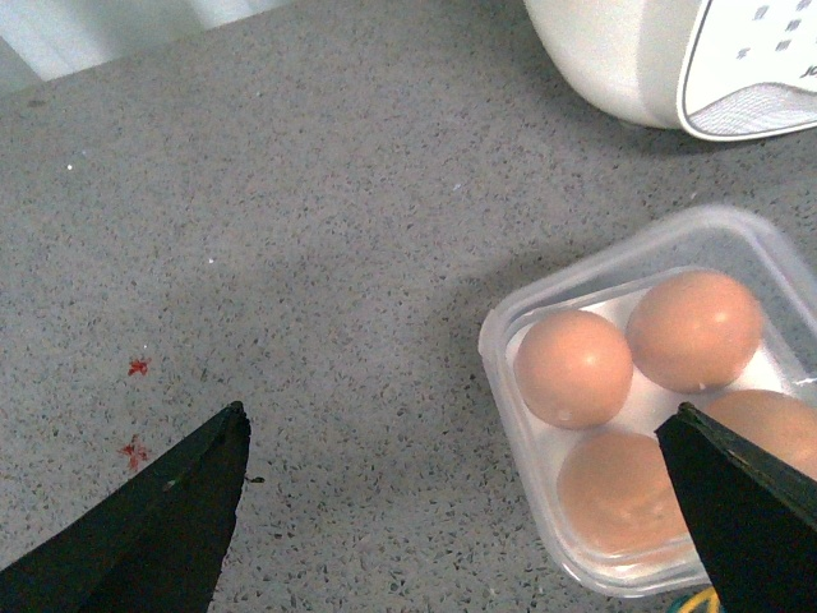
Counting only the direction the gripper points, the box at x=511, y=383 is ahead of the jaw tips by 8 cm.
Centering the tool tip on the box at x=511, y=383 calls for a sideways translation of 3 cm to the right.
